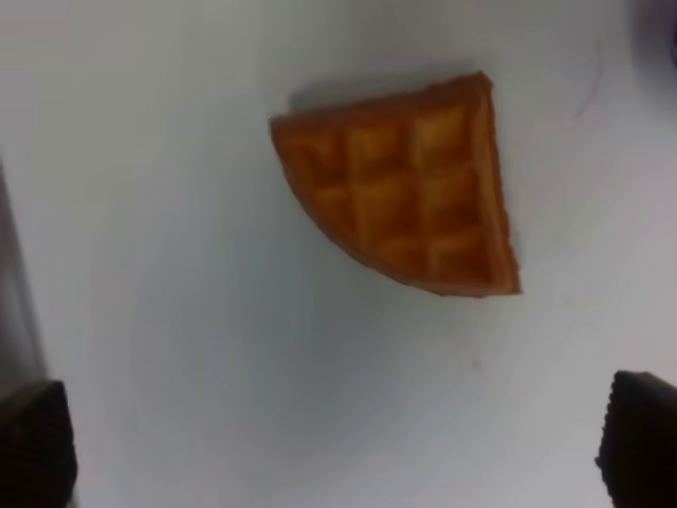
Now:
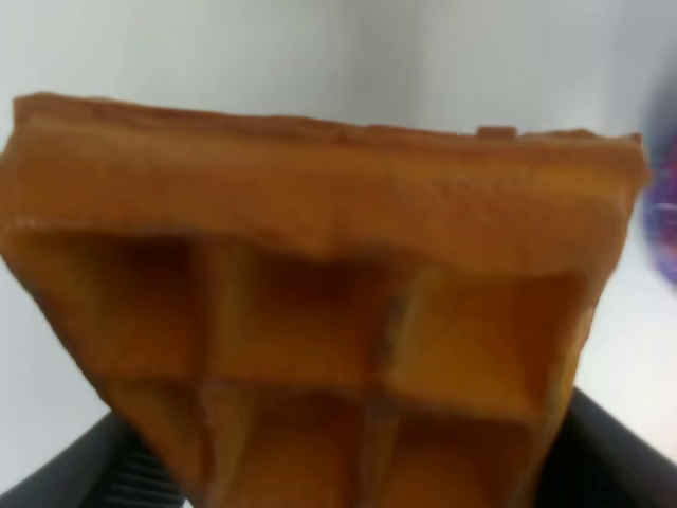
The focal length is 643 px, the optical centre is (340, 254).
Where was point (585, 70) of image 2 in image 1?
out of view
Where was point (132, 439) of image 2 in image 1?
on the gripper
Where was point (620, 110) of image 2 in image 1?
out of view
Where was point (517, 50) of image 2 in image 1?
out of view
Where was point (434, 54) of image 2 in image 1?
out of view
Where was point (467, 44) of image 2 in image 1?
out of view
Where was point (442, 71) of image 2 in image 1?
out of view
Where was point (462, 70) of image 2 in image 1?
out of view
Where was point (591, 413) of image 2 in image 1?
on the gripper
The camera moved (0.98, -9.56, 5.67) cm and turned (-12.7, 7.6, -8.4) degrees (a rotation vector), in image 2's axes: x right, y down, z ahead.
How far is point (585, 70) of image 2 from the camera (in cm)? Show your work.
Same point in image 1: out of view, so can't triangulate
Depth ≈ 16.2 cm
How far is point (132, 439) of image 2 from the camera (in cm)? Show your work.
Same point in image 1: it moves with the camera, so can't triangulate
Depth ≈ 10.6 cm
